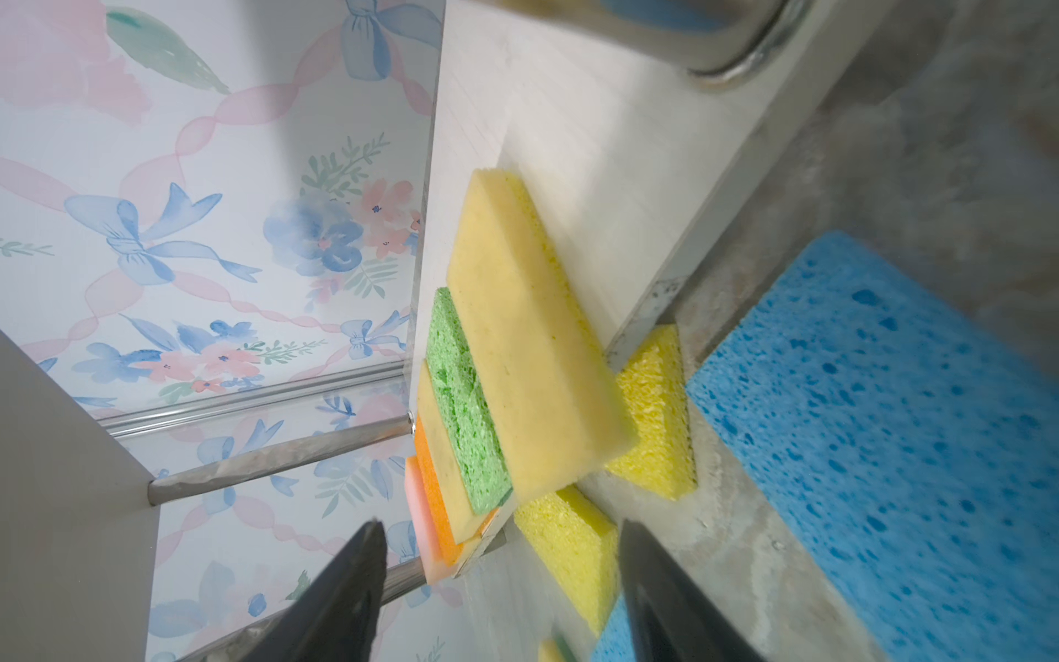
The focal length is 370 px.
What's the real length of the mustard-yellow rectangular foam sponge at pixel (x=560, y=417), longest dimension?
It measures roughly 0.125 m.
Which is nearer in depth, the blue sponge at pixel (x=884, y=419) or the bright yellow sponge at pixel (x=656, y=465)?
Going with the blue sponge.
